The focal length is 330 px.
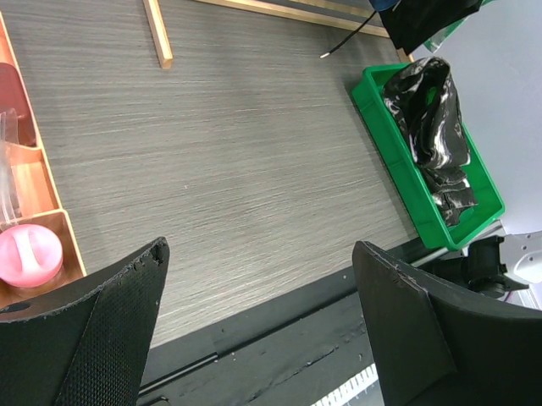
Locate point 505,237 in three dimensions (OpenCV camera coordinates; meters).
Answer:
(0.364, 0.051, 0.512)

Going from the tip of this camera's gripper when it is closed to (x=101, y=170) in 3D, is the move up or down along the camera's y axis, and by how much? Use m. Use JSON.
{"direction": "up", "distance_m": 0.059}

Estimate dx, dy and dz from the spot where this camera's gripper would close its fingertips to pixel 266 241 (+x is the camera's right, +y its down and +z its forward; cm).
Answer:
(-0.4, 3.3, 31.9)

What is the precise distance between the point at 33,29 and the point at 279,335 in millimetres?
488

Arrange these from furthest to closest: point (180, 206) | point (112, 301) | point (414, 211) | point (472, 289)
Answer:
point (414, 211)
point (472, 289)
point (180, 206)
point (112, 301)

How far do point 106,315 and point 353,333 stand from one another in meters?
0.466

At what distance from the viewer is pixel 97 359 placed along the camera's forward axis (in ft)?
0.276

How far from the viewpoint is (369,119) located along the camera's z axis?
0.639 metres

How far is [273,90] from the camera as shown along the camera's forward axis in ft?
1.838

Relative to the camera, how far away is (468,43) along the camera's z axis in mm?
767

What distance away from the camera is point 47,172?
323mm

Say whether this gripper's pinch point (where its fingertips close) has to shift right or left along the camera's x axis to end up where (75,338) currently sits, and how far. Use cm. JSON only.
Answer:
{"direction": "left", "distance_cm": 4.1}

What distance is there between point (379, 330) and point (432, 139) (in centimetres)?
52.6

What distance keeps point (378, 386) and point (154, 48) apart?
1.935 feet

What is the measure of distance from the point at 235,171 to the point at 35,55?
10.88 inches

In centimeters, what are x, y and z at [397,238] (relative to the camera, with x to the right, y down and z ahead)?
(23.0, 6.1, 60.6)

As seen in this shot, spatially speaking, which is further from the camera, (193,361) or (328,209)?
(328,209)

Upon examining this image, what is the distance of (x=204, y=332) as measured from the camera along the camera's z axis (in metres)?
0.397

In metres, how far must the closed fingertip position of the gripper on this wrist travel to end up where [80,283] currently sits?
0.076

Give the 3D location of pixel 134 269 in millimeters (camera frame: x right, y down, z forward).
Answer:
(-45, 21, 108)

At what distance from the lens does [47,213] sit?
0.887 feet

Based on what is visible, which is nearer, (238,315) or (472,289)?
(238,315)

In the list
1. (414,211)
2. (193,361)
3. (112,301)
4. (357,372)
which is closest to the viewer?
(112,301)

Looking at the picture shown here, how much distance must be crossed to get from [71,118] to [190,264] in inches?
8.74

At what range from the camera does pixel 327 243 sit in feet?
1.710

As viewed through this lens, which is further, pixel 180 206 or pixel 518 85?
pixel 518 85

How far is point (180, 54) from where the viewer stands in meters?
0.489
